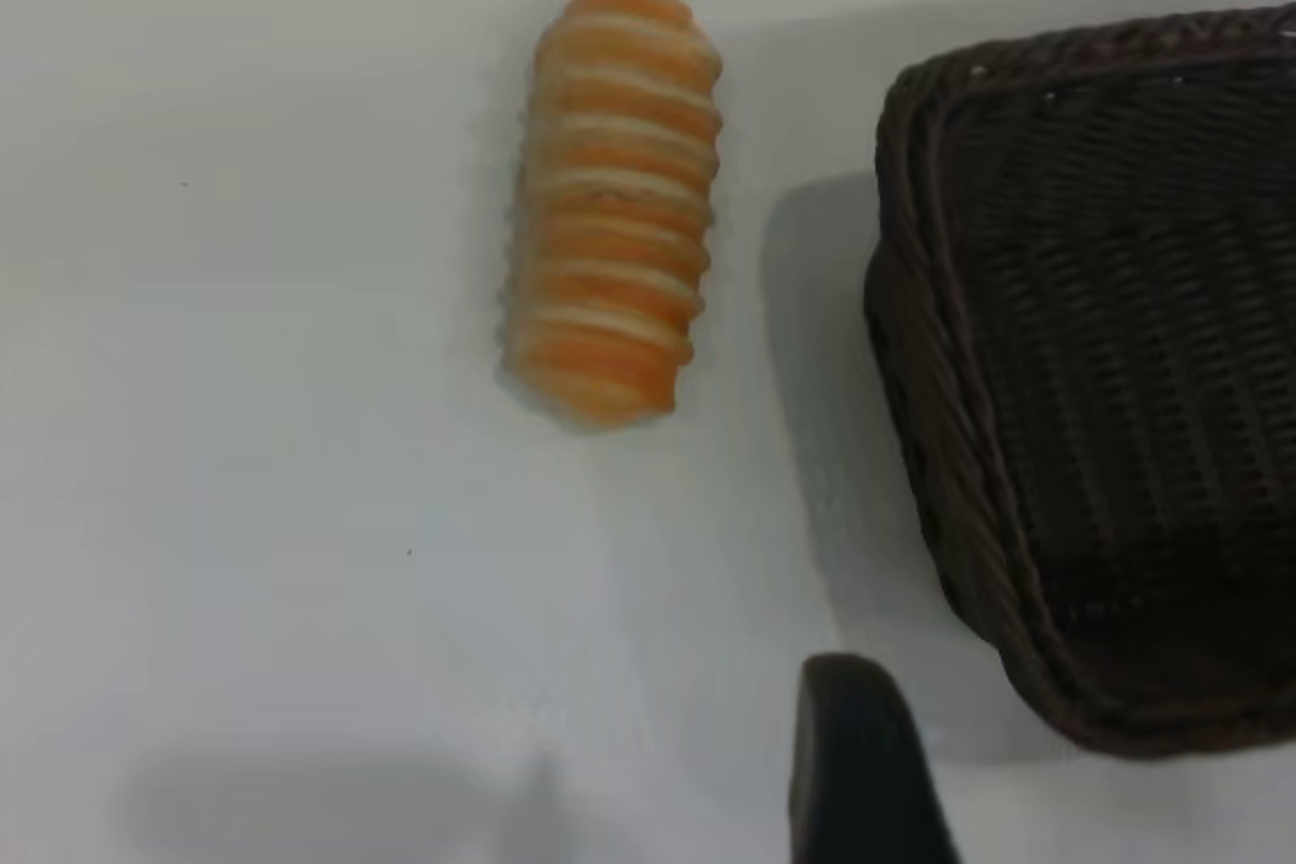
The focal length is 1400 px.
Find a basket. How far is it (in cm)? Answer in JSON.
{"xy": [1080, 293], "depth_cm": 49.3}
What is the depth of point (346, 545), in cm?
44.0
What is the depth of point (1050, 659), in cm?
35.9
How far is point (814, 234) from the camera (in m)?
0.491
